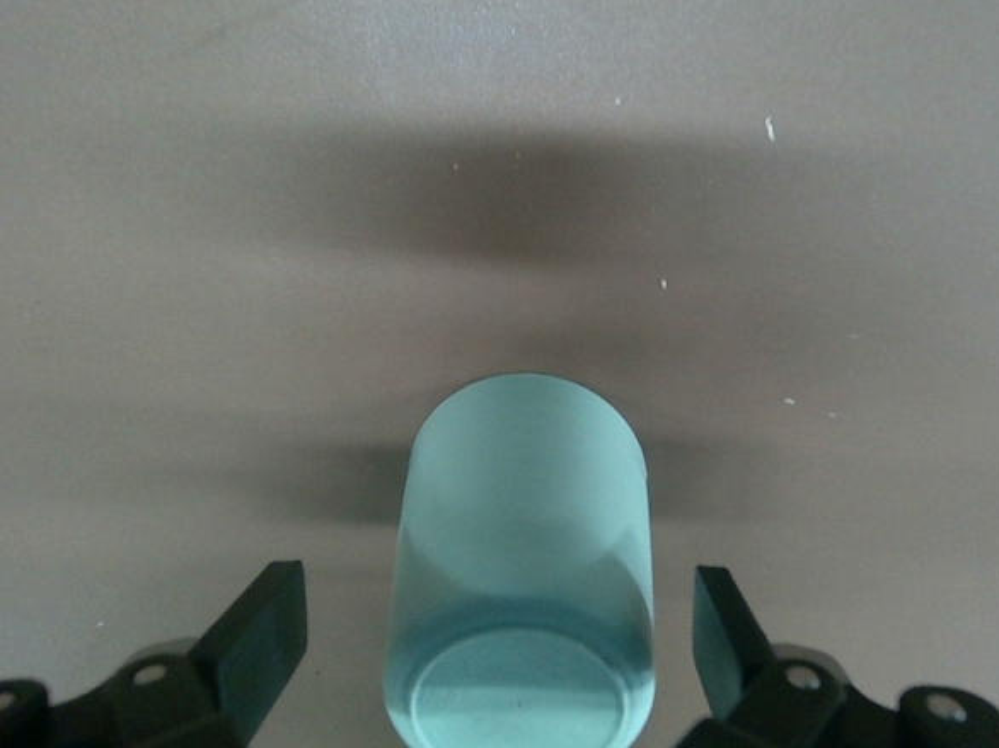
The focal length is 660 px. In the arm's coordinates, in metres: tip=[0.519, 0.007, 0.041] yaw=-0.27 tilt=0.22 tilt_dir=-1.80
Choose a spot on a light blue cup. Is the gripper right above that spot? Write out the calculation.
Light blue cup: pixel (520, 641)
Going straight down, the gripper lands at: (506, 581)
Offset right in the picture: about 0.005 m
Offset up in the picture: about 0.015 m (measured parallel to the ground, though from here the point appears below the landing spot)
Picture right, in the arm's axes = (cos(yaw), sin(yaw)) = (cos(-0.27), sin(-0.27)) = (0.964, -0.267)
Picture up, in the arm's axes = (-sin(yaw), cos(yaw)) = (0.267, 0.964)
Move = offset right * picture right + offset up * picture up = 0.005 * (0.964, -0.267) + 0.015 * (0.267, 0.964) = (0.009, 0.013) m
Target = tip + move = (0.519, 0.007) + (0.009, 0.013) = (0.528, 0.020) m
Distance to move = sqrt(0.009^2 + 0.013^2) = 0.016 m
Lined up (within 0.02 m)? 0.016 < 0.02, so yes
